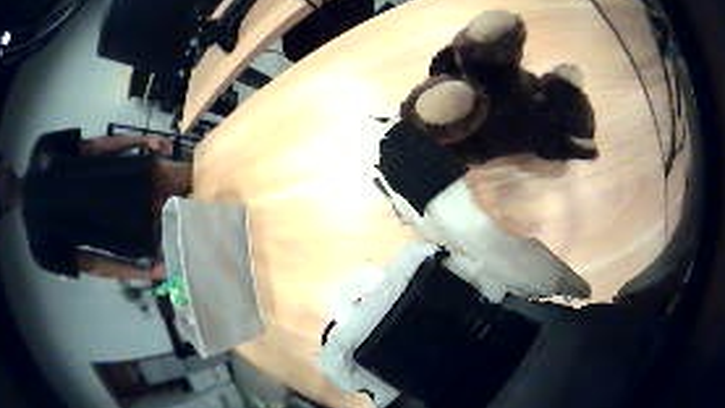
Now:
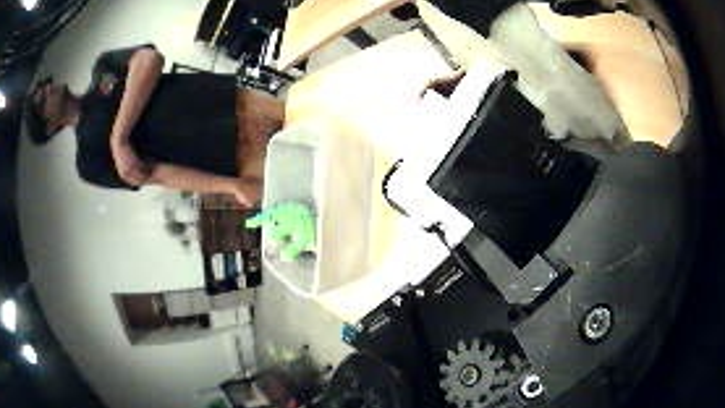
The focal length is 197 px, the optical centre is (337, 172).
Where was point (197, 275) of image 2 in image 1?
[163, 340]
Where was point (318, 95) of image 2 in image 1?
[210, 158]
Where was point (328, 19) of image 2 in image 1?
[209, 82]
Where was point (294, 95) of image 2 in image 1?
[197, 157]
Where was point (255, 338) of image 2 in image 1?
[241, 394]
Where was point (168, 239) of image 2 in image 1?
[127, 304]
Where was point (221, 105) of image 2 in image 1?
[128, 180]
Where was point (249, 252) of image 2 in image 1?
hidden
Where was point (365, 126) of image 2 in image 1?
[238, 189]
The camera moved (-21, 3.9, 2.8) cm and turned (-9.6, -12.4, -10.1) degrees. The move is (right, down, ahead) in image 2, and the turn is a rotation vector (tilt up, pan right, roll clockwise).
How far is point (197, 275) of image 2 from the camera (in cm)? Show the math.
Same point in image 1: (163, 340)
Lens distortion: too large to triangulate
Estimated depth: about 207.9 cm
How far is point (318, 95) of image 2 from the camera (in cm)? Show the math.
Same point in image 1: (210, 158)
Lens distortion: too large to triangulate
Estimated depth: about 63.4 cm
